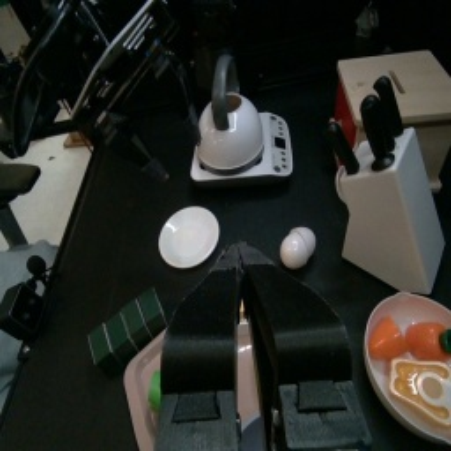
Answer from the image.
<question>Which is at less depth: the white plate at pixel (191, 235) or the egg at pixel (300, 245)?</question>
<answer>The egg</answer>
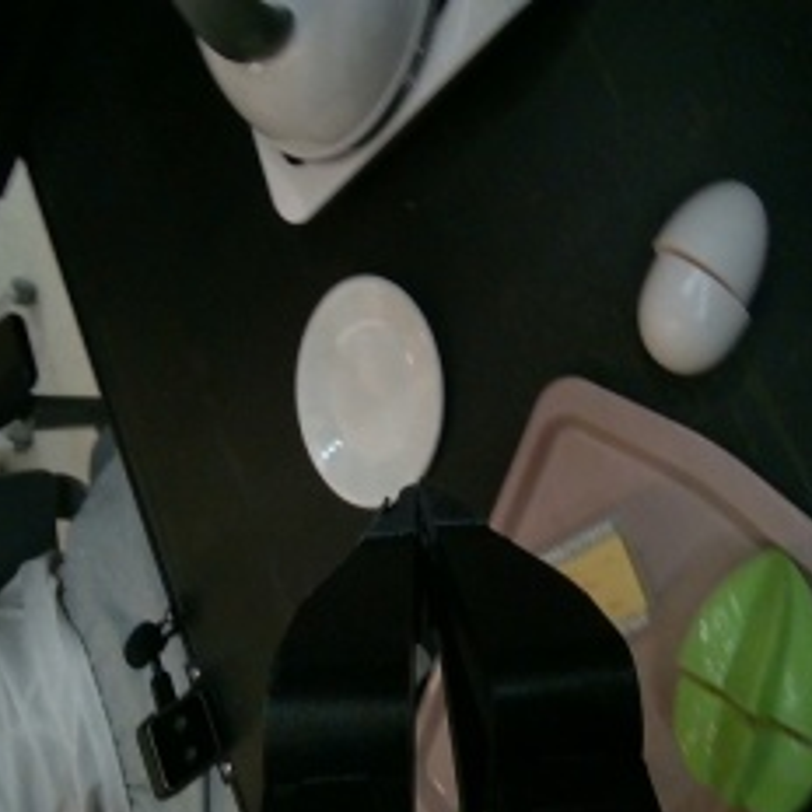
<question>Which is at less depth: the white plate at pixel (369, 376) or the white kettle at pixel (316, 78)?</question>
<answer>The white kettle</answer>
